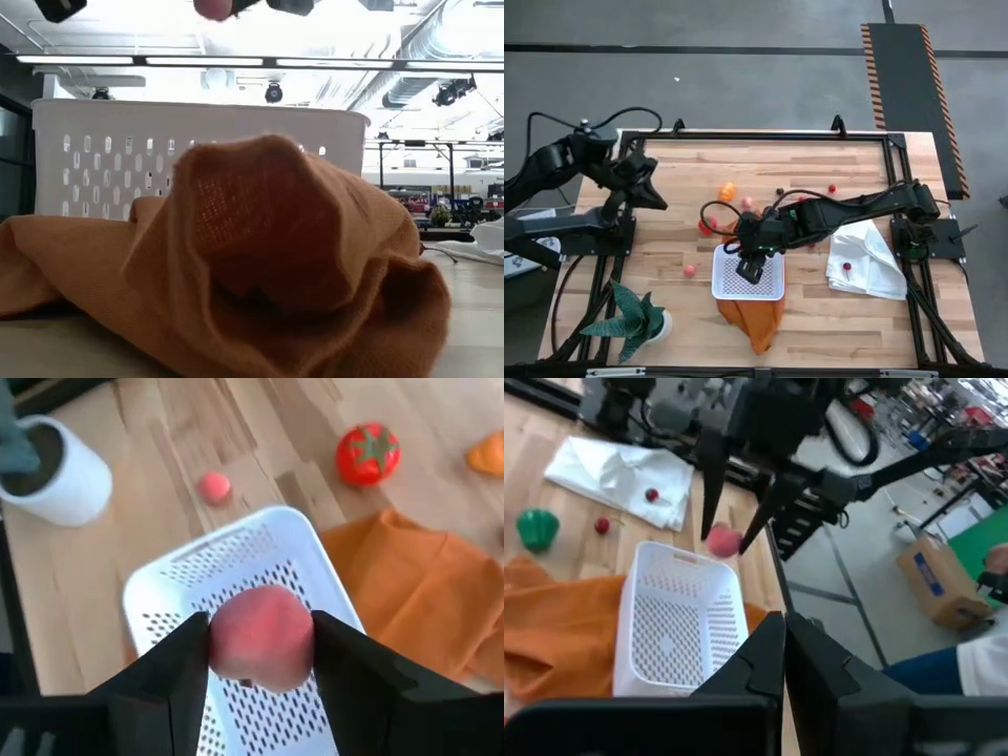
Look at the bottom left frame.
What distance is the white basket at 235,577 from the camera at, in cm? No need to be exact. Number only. 32
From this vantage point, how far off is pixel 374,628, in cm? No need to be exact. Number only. 29
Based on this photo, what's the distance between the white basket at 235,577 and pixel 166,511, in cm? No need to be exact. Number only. 11
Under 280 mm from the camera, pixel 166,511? no
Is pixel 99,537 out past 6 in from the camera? yes
